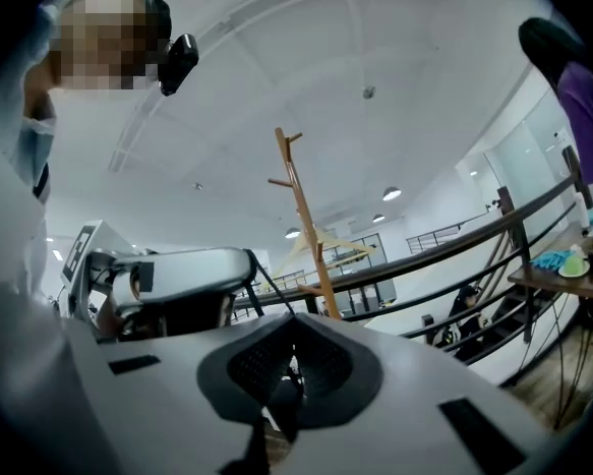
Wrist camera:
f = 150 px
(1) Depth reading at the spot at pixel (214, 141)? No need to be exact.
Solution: 2.2 meters
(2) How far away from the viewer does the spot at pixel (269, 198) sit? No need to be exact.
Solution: 4.3 meters
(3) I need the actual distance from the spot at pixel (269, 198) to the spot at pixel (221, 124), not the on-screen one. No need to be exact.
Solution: 2.5 meters
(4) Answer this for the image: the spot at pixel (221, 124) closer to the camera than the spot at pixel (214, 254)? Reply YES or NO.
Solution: NO
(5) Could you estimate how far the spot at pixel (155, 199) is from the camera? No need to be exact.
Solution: 2.4 meters
